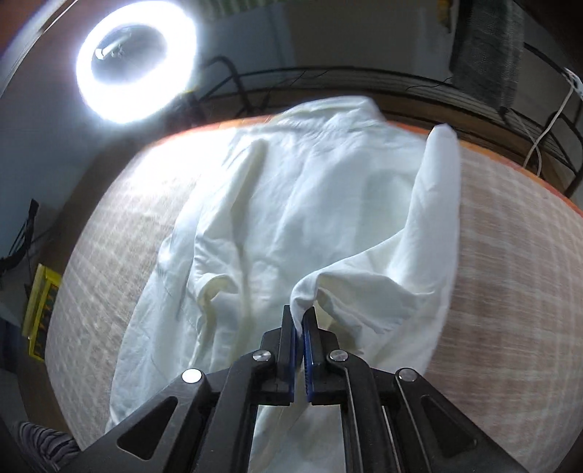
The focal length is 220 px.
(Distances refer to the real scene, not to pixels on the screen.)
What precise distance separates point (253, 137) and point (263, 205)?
0.132m

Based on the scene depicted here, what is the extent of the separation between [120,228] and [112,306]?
14.2cm

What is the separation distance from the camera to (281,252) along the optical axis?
0.581 ft

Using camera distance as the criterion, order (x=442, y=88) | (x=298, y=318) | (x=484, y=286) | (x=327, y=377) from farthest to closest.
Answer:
(x=442, y=88) > (x=484, y=286) > (x=298, y=318) > (x=327, y=377)

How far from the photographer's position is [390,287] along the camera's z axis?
116mm

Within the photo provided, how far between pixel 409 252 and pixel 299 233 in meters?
0.085

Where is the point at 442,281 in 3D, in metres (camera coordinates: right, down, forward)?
(0.102, 0.019, 0.129)

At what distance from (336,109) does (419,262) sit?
0.720 ft

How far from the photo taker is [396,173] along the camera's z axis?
0.188 metres

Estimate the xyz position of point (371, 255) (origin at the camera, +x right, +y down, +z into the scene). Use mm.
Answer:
(52, 1, 145)

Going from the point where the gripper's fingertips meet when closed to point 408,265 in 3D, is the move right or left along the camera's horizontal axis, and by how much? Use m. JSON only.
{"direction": "right", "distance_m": 0.072}

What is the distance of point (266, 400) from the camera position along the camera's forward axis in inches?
2.60

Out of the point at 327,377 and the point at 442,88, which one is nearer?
the point at 327,377

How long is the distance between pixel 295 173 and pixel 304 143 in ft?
0.176

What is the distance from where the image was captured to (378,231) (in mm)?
166

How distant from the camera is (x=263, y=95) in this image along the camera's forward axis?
626mm

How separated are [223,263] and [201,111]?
833 mm

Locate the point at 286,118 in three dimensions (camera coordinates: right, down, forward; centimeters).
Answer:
(-0.9, -18.3, 26.7)

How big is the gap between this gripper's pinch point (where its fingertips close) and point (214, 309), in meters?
0.061

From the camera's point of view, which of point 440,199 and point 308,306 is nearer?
point 308,306

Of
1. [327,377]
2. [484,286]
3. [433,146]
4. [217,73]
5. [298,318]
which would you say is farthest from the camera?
[217,73]

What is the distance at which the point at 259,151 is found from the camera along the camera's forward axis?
0.241 meters

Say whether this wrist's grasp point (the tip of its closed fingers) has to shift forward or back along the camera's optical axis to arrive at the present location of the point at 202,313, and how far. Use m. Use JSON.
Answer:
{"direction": "forward", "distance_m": 0.023}

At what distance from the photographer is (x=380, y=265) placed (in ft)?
0.462

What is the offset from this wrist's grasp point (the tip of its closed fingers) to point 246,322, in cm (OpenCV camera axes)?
(-3.4, 1.3, 2.4)

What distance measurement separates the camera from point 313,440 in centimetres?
11.2
